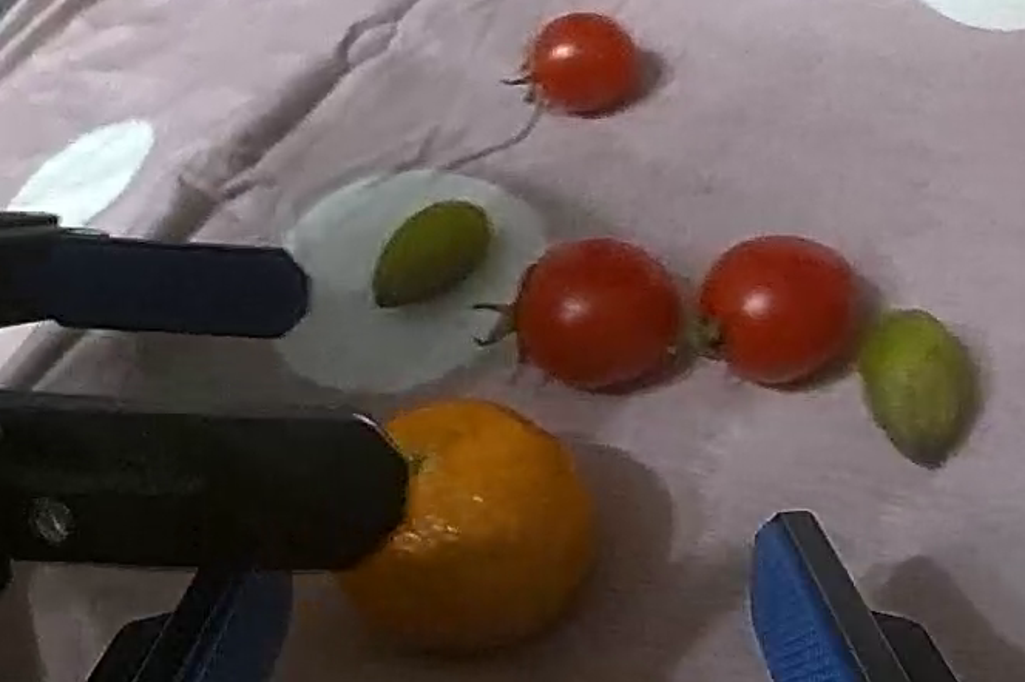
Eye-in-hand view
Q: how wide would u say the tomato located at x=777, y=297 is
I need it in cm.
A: 2.8 centimeters.
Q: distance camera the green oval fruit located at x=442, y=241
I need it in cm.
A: 22.0 centimeters.
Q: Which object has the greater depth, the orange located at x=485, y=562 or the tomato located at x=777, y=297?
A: The tomato.
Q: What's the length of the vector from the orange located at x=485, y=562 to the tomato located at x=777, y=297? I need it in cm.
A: 7.0 centimeters.
